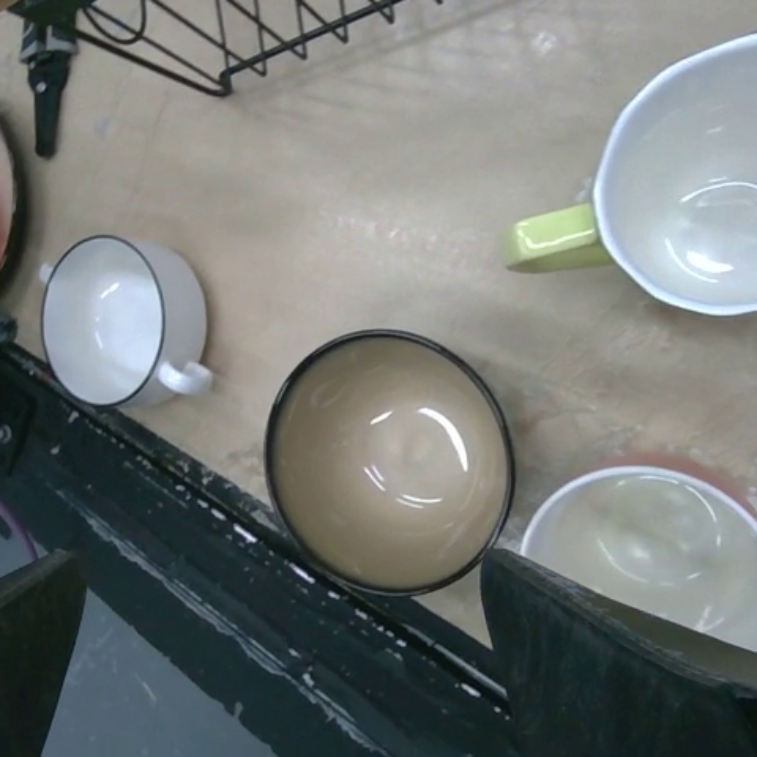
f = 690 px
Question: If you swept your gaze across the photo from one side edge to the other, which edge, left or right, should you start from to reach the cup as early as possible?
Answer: right

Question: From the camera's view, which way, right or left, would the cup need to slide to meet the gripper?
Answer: left

